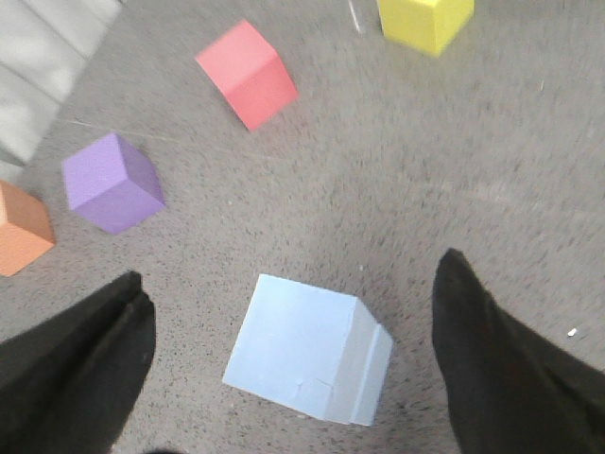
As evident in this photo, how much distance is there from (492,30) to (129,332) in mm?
434

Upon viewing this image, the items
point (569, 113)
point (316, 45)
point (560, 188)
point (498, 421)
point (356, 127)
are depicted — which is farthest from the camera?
point (316, 45)

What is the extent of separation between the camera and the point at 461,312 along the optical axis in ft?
0.314

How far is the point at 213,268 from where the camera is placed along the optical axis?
0.411m

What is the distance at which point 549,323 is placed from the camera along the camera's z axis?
1.023 ft

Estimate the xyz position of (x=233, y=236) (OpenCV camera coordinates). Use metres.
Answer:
(-0.064, 0.028, 0.419)

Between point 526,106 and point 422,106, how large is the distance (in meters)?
0.084

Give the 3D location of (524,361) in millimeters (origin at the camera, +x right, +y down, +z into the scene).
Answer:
(36, 25, 75)

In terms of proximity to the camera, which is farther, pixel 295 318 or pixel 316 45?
pixel 316 45

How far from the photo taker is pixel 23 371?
0.066 metres

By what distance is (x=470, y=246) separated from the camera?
1.146 ft

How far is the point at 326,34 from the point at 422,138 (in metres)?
0.171

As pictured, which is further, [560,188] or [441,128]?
[441,128]

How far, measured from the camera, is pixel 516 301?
324 mm

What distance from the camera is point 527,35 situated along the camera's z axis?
41.4 cm

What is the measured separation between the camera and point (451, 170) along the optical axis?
0.381 m

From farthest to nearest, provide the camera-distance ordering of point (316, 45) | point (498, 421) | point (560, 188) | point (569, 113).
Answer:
point (316, 45)
point (569, 113)
point (560, 188)
point (498, 421)

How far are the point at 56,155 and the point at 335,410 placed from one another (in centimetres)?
45.9

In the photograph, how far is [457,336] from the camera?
0.321ft

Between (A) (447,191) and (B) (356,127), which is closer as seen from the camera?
(A) (447,191)

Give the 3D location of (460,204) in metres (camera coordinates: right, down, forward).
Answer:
(0.124, -0.001, 0.366)

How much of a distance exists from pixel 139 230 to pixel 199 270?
0.087m

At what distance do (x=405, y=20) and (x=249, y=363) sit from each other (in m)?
0.330
